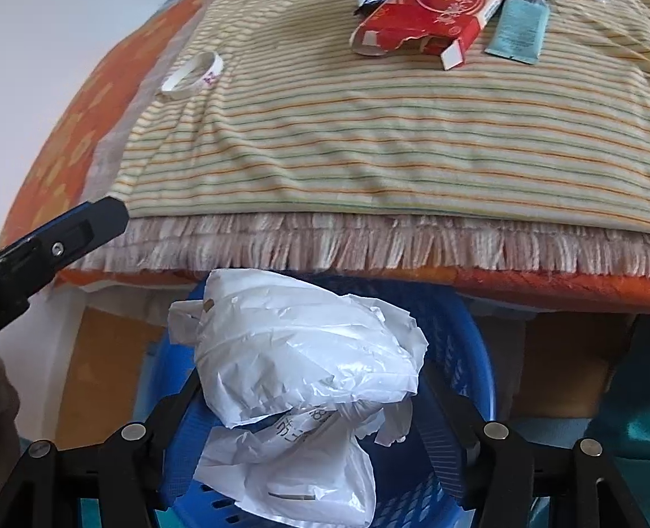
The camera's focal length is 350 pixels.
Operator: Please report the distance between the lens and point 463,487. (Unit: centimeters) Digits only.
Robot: 6.1
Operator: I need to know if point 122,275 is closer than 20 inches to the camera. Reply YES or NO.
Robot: YES
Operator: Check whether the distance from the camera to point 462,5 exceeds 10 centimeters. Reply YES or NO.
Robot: YES
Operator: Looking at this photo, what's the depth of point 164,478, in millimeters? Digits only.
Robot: 60
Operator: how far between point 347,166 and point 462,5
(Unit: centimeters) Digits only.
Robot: 15.8
